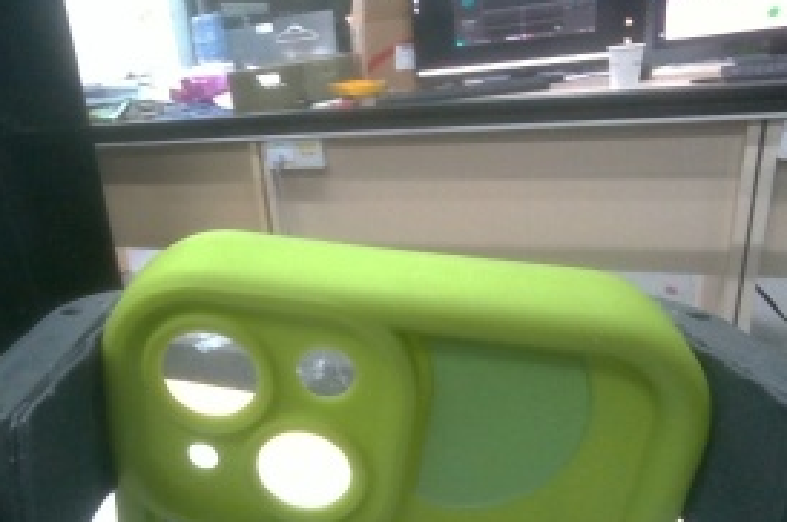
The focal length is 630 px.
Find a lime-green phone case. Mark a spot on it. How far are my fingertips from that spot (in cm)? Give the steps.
Where the fingertips would meet: pixel (365, 318), depth ≈ 11.2 cm
Lime-green phone case: pixel (412, 420), depth ≈ 7.9 cm
Forward = object depth - fingertip depth = 7.9 - 11.2 = -3.3 cm
Right of the fingertips ≈ 0.3 cm
Down from the fingertips ≈ 1.1 cm
Straight-line distance = √(forward² + right² + down²) = √((-3.3)² + 0.3² + 1.1²) = 3.5 cm
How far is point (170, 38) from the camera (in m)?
3.513
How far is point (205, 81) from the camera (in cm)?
199.9
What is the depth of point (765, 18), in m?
1.486
